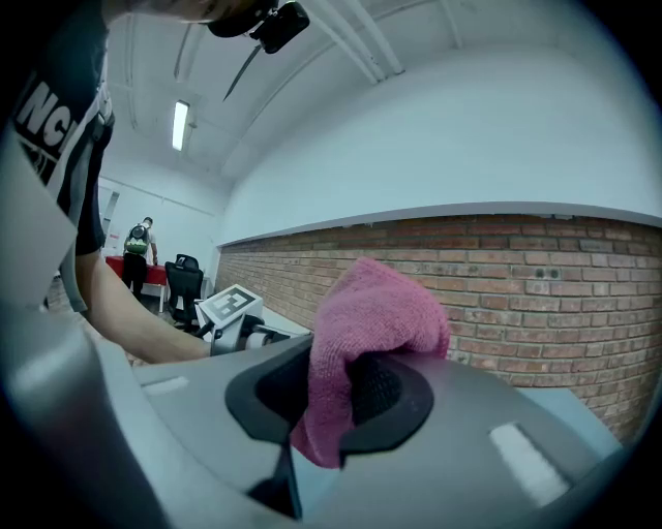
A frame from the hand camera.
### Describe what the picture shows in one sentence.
A gripper holds a pink cloth in a white room with a low brick wall, with a person's arm close by on the left and another person standing near a red-covered table in the background.

### Given the spot at pixel (x=249, y=142) and the spot at pixel (x=198, y=255), return the one farther from the camera.
The spot at pixel (x=198, y=255) lies farther out.

### How far away does the cloth @ (x=374, y=316) sit from the point where this was shot? Answer in metres.
0.08 metres or so.

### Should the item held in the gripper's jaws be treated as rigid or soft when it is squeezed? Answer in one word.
Soft

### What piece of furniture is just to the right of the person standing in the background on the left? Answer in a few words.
A black office chair

